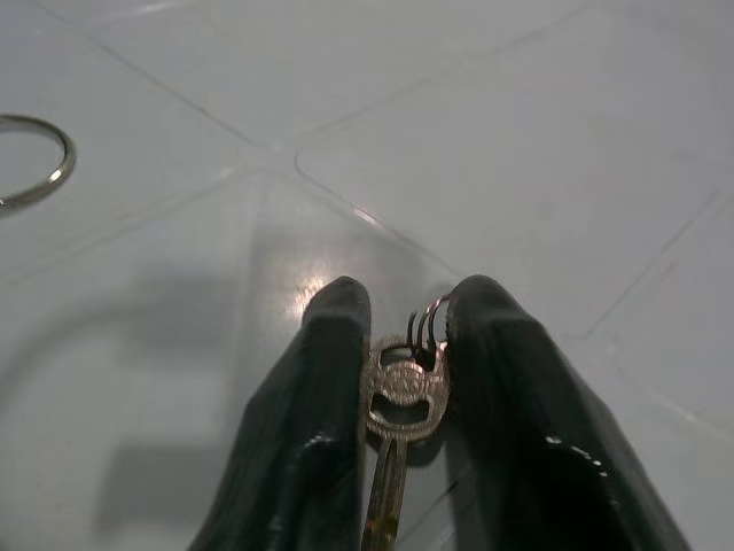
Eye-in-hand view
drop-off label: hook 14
Query: How far is it from the spot at pixel [617, 363] over to the spot at pixel [504, 126]? Answer in cm. Tell me briefly.
Result: Just about 9.7 cm.
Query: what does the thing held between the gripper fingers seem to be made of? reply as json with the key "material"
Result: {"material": "metal"}
Query: How far is the single key seen at [401, 396] from the spot at pixel [422, 455]? Answer in cm. Tell me briefly.
Result: Around 1.2 cm, point to point.
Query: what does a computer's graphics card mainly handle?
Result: rendering images for the display
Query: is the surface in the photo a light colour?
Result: yes, the surface is a light grey or white.
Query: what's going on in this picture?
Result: two dark gripper fingers are holding a small metal key over a shiny pale surface, with part of a metal ring off to the left.
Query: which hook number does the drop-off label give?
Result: hook 14
